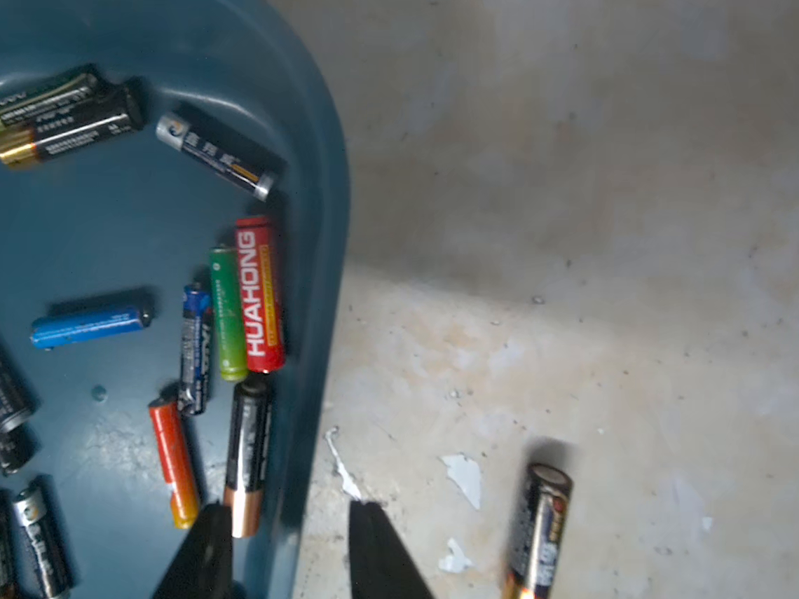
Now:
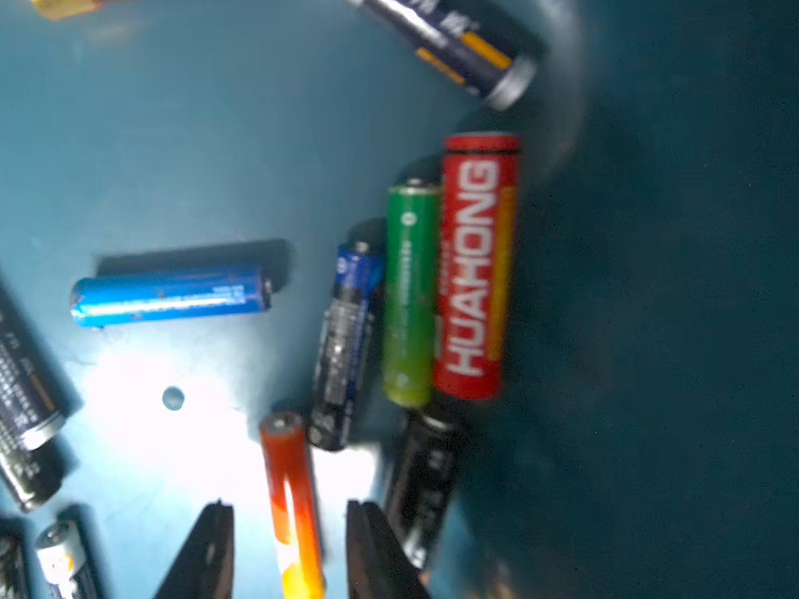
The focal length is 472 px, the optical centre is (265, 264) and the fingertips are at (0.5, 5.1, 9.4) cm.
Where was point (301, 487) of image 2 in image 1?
[176, 441]
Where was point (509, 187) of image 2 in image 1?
[264, 244]
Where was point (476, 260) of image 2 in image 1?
[252, 287]
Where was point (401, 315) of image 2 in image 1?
[220, 323]
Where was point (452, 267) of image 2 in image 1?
[242, 292]
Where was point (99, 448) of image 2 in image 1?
[54, 432]
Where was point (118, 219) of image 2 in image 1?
[58, 280]
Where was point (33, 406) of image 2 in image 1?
[10, 403]
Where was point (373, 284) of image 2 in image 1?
[203, 307]
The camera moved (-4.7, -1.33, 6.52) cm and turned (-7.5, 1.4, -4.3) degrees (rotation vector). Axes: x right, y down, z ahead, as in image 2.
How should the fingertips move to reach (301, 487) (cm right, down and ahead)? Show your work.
Match in image 1: (176, 441)
Lens distortion: small
With the camera's turn undone = (176, 441) rotated by (7.5, -1.4, 4.3) degrees = (157, 367)
Disparity in x = 157 − 301 = -144 px
Pixels from centre = 157 − 265 = -108 px
Depth = (focal length × move right − pixels from centre × move ahead) / disparity = (472 × (-4.7) − (-108) × 6.52) / (-144) = (-2218.4 − (-704.16)) / (-144) = -1514.24 / (-144) = 10.5 cm
Right of the camera ≈ 0.8 cm
Down from the camera ≈ 4.7 cm
From the fingertips = (right, down, depth) − fingertips = (0.8, 4.7, 10.5) − (0.5, 5.1, 9.4) = (0.3, -0.4, 1.1) cm
Is that point where the fingertips would close? maybe
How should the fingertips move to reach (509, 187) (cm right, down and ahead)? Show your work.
Match in image 1: (264, 244)
Lens distortion: small
With the camera's turn undone = (264, 244) rotated by (7.5, -1.4, 4.3) degrees = (256, 181)
Disparity in x = 256 − 509 = -253 px
Pixels from centre = 256 − 265 = -9 px
Depth = (focal length × move right − pixels from centre × move ahead) / disparity = (472 × (-4.7) − (-9) × 6.52) / (-253) = (-2218.4 − (-58.68)) / (-253) = -2159.72 / (-253) = 8.5 cm
Right of the camera = (x − centre x) × depth / focal length = (509 − 265) × 8.5 / 472 = 4.4 cm
Down from the camera = (y − centre y) × depth / focal length = (187 − 264) × 8.5 / 472 = -1.4 cm
From the fingertips = (right, down, depth) − fingertips = (4.4, -1.4, 8.5) − (0.5, 5.1, 9.4) = (3.9, -6.5, -0.9) cm
Is that point where the fingertips would close? no
